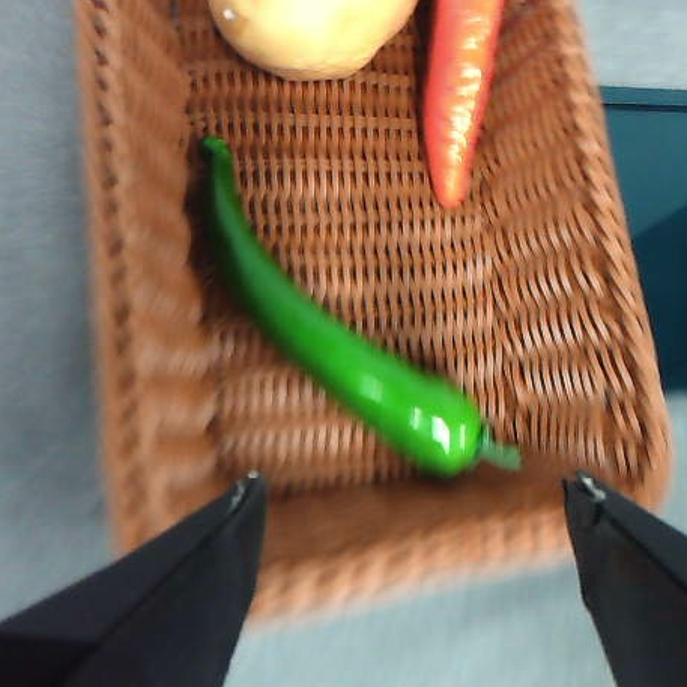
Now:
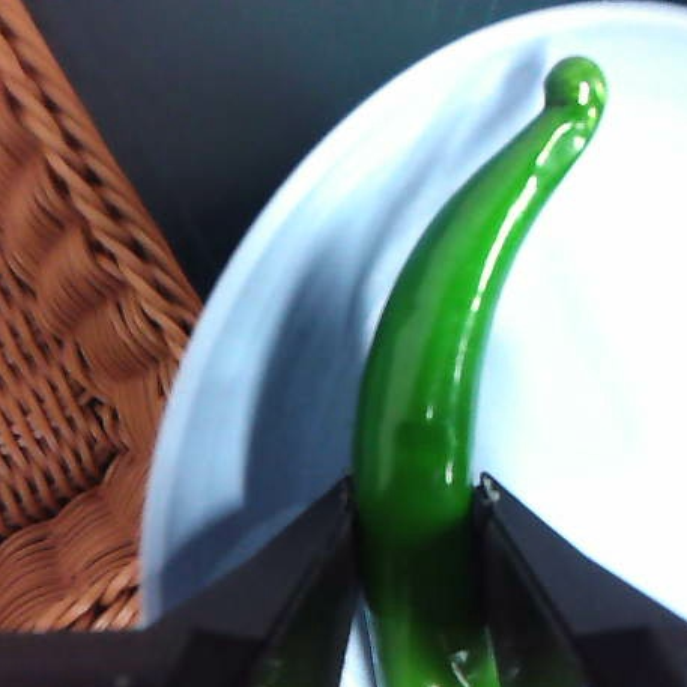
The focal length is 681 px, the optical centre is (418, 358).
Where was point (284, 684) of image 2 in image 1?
on the gripper
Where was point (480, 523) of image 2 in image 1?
on the gripper
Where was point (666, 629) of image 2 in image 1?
on the gripper
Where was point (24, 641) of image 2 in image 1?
on the gripper
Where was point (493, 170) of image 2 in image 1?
out of view
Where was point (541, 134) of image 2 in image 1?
out of view
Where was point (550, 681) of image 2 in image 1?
on the gripper
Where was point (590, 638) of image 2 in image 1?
on the gripper
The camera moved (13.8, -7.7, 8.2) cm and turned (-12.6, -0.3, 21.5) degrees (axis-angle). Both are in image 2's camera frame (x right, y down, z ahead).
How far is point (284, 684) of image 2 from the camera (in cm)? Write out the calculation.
Match in image 1: it moves with the camera, so can't triangulate
Depth ≈ 8.3 cm
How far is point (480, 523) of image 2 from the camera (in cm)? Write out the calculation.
Match in image 1: it moves with the camera, so can't triangulate
Depth ≈ 11.5 cm
